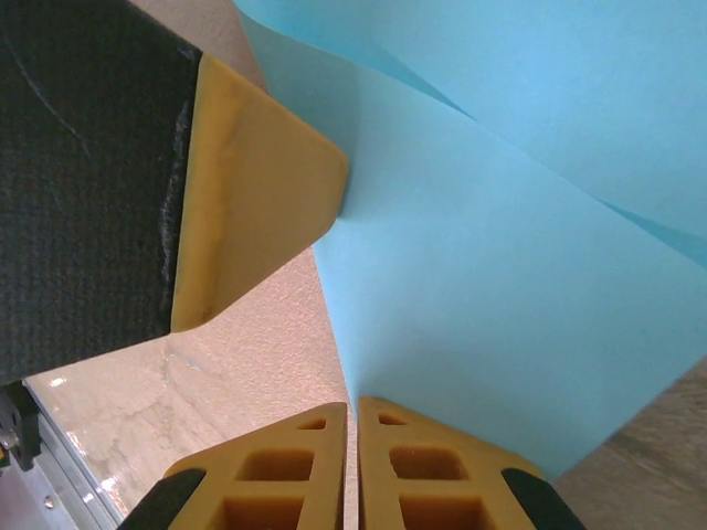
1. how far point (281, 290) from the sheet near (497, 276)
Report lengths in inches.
Around 2.1 inches.
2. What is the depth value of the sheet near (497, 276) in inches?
2.8 inches, roughly.
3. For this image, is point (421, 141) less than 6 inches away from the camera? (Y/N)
Y
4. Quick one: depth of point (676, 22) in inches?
I'd estimate 2.0 inches.
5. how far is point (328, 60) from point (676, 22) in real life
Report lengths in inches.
That's roughly 2.1 inches.
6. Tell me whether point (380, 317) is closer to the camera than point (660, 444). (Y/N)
N
